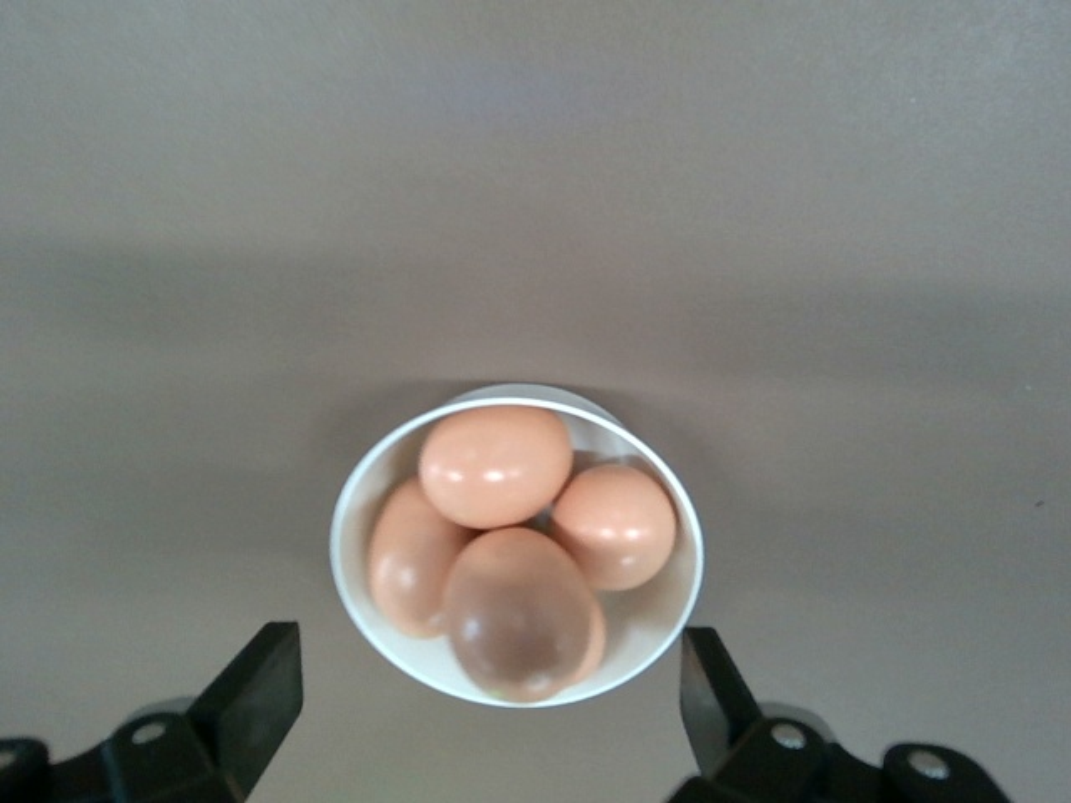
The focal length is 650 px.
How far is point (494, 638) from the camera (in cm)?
18.6
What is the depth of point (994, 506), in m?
0.25
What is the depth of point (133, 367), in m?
0.24
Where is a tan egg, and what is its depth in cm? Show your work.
Position in the image: (496, 464)
Endpoints: (420, 466), (569, 466)
Size in the image = 569 − 420 = 149 px
Real size ≈ 4.9 cm
Depth = focal length × real size / size in the image = 650 × 4.9 / 149 = 21.4 cm
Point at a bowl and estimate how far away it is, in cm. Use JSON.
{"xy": [648, 614], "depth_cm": 23.1}
